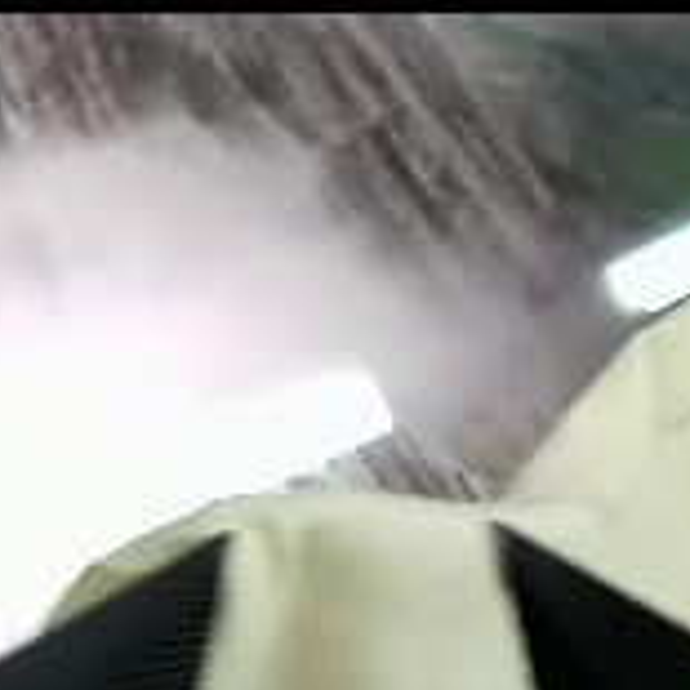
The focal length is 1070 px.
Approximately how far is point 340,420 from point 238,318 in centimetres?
6.3

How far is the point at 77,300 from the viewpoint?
440 millimetres

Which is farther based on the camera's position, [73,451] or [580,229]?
[580,229]

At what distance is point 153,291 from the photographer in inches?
17.84

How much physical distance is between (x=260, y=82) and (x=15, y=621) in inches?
10.91

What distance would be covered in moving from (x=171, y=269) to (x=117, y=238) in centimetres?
2.6

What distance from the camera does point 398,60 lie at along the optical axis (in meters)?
0.567

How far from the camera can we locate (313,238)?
498 millimetres

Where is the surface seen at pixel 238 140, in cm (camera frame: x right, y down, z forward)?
(-4.9, -9.5, 50.1)

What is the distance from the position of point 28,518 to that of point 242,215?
0.549ft

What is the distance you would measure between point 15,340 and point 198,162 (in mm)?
121

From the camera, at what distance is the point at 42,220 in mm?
444

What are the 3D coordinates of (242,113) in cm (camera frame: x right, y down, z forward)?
(-4.8, -10.9, 50.9)

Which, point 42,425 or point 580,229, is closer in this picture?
point 42,425

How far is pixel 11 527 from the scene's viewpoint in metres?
0.396

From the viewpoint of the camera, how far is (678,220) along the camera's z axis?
24.29 inches

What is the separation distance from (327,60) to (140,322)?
7.15 inches

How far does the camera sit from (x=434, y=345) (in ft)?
1.670

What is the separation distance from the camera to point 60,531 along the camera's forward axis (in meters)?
0.402

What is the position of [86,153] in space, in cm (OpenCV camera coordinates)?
(-11.1, -8.2, 46.6)
